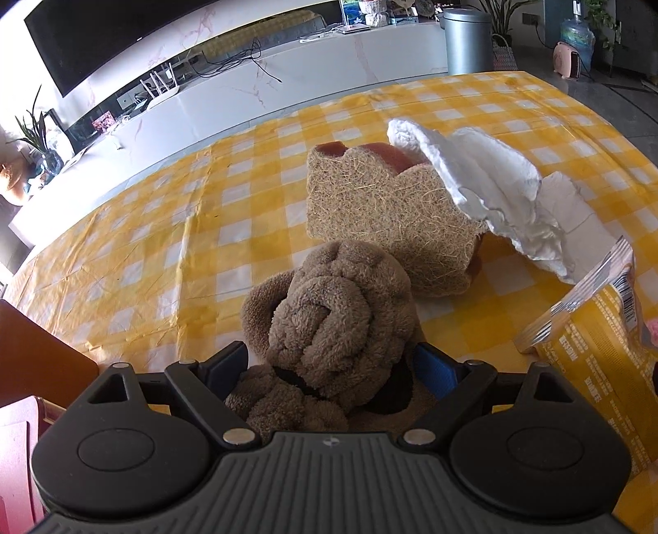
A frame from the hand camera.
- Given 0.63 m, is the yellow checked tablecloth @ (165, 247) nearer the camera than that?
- yep
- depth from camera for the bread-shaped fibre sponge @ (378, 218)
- 0.165 m
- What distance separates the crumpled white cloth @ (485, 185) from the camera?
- 0.112 m
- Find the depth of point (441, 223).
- 0.143 m
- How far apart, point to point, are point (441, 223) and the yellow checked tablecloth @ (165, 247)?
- 0.246 m
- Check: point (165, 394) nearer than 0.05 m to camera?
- nope
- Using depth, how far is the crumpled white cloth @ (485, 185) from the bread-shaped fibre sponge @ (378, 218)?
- 0.065 m
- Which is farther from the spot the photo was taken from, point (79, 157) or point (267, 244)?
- point (79, 157)
